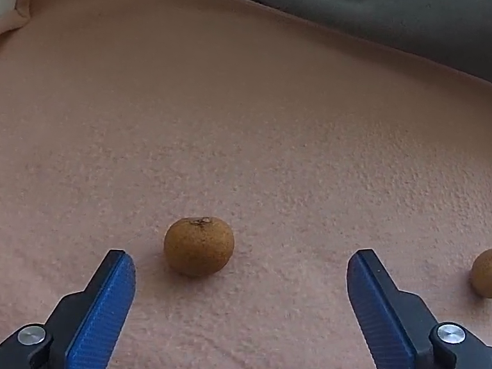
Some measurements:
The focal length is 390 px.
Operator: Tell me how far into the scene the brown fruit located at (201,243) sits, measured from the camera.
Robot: ~14.7 cm
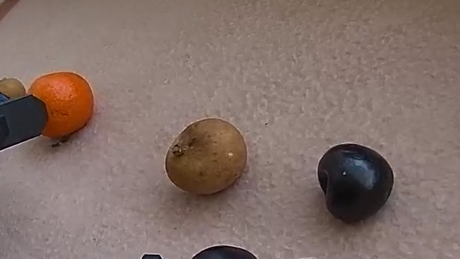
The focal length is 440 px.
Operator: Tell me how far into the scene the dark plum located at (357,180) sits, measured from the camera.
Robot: ~12.9 cm
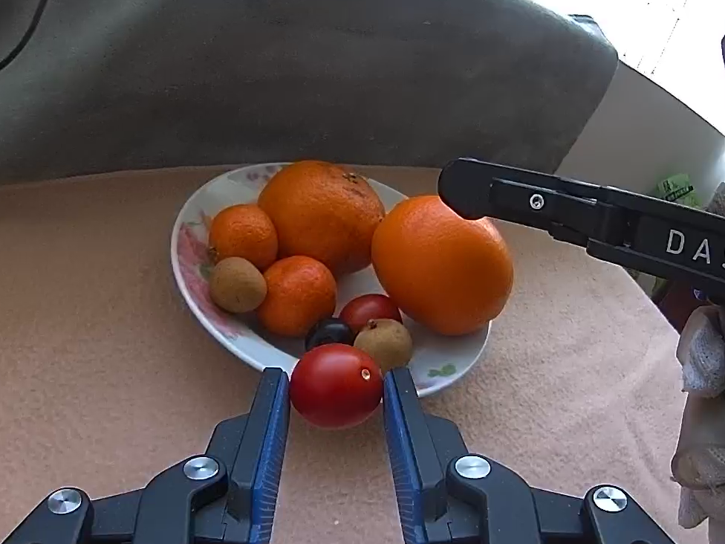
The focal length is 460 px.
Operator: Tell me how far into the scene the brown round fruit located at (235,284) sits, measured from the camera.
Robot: ~19.6 cm
